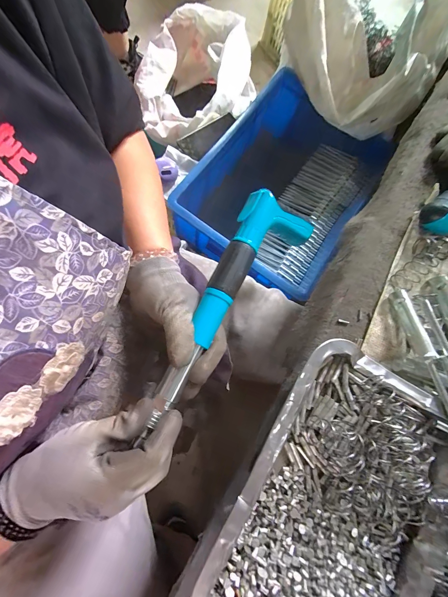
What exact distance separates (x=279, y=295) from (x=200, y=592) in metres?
0.338

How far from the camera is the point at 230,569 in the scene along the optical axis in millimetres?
221

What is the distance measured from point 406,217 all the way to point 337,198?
0.289 metres

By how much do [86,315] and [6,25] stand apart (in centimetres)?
17.2

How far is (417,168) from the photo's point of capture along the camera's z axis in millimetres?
347

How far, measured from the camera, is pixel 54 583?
29.9 cm

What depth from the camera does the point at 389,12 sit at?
0.653 meters

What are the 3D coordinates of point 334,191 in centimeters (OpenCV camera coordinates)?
(23.9, -23.2, 59.1)

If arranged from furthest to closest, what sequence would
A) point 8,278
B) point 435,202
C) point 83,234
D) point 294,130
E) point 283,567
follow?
point 294,130 > point 435,202 > point 283,567 > point 83,234 > point 8,278

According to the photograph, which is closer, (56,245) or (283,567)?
(56,245)

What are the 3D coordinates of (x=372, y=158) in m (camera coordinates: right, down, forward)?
(0.322, -0.305, 0.597)

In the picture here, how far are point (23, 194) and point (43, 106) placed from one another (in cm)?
6.1

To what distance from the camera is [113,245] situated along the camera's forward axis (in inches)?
8.59

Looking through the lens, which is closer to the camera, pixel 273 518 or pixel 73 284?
pixel 73 284

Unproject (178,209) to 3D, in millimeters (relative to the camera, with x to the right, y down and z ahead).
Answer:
(-77, -153, 468)

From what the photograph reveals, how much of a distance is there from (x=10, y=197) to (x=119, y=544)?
42.2 cm

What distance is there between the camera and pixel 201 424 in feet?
2.650

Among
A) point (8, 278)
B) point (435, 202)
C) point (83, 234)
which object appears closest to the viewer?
point (8, 278)

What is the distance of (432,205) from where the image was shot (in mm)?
309

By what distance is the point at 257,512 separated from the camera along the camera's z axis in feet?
0.783

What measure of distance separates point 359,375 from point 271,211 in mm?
197

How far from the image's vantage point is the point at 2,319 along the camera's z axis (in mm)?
169
